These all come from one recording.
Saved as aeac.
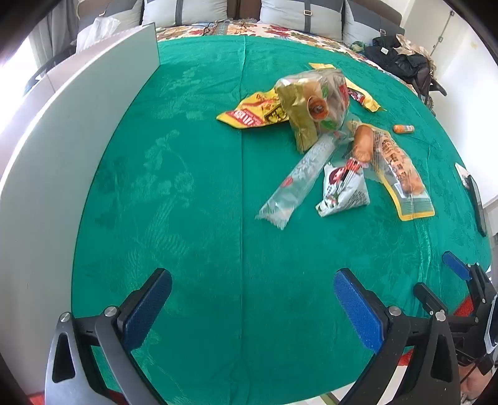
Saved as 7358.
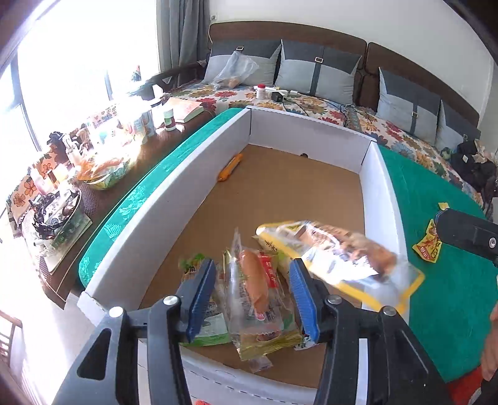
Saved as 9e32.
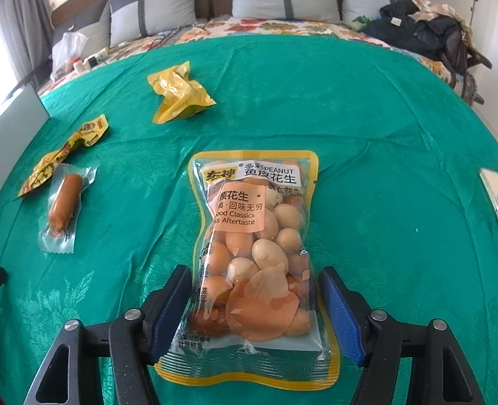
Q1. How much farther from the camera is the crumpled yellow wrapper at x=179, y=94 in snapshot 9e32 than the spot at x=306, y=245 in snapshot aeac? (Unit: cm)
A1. 5.9 centimetres

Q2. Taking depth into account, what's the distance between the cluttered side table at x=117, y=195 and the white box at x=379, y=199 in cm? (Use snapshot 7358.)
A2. 60.4 centimetres

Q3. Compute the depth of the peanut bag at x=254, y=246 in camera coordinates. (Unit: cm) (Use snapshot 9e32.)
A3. 10.7 centimetres

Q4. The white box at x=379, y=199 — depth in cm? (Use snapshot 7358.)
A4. 26.2 centimetres

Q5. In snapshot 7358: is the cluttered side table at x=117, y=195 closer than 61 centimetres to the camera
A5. yes

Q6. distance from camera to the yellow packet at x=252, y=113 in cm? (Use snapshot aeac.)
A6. 19.0 centimetres

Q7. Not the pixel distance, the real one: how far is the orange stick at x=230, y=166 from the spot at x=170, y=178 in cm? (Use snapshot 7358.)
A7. 16.4 centimetres

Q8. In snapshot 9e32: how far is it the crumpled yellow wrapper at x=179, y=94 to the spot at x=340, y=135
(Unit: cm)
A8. 16.4 centimetres

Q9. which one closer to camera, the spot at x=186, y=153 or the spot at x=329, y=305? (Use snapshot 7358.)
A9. the spot at x=329, y=305

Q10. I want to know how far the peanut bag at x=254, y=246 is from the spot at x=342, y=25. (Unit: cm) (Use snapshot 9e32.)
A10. 126.1 centimetres

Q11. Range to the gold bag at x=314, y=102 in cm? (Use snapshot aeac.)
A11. 14.5 centimetres

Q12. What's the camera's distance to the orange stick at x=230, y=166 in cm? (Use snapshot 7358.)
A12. 37.5 centimetres

